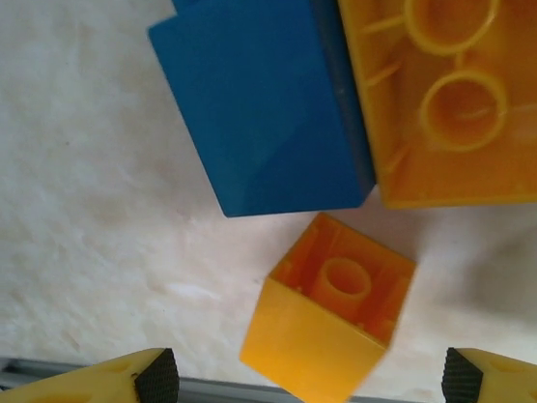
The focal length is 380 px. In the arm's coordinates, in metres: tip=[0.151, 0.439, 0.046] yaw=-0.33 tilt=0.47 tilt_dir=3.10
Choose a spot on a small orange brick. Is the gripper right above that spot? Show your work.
Small orange brick: pixel (328, 315)
Where the gripper would land: (314, 361)
Gap right in the image ≈ 0.004 m
Gap up in the image ≈ 0.017 m
Image right, in the arm's axes = (cos(yaw), sin(yaw)) = (cos(-0.33), sin(-0.33)) = (0.946, -0.324)
Image up, in the arm's axes = (-sin(yaw), cos(yaw)) = (0.324, 0.946)
Move = gap right × image right + gap up × image up = 0.004 × (0.946, -0.324) + 0.017 × (0.324, 0.946) = (0.009, 0.015) m
Goal = tip + move = (0.151, 0.439) + (0.009, 0.015) = (0.160, 0.454) m
Distance to move = √(0.009² + 0.015²) = 0.017 m
Lined up (within 0.02 m)? 0.017 < 0.02, so yes
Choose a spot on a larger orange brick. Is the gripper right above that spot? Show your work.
Larger orange brick: pixel (474, 95)
Where the gripper would land: (314, 361)
Gap right in the image ≈ 0.023 m
Gap up in the image ≈ 0.064 m
Image right, in the arm's axes = (cos(yaw), sin(yaw)) = (cos(-0.33), sin(-0.33)) = (0.946, -0.324)
Image up, in the arm's axes = (-sin(yaw), cos(yaw)) = (0.324, 0.946)
Move = gap right × image right + gap up × image up = 0.023 × (0.946, -0.324) + 0.064 × (0.324, 0.946) = (0.042, 0.053) m
Goal = tip + move = (0.151, 0.439) + (0.042, 0.053) = (0.193, 0.492) m
Distance to move = √(0.042² + 0.053²) = 0.068 m
Lined up (within 0.02 m)? 0.068 ≥ 0.02, so no
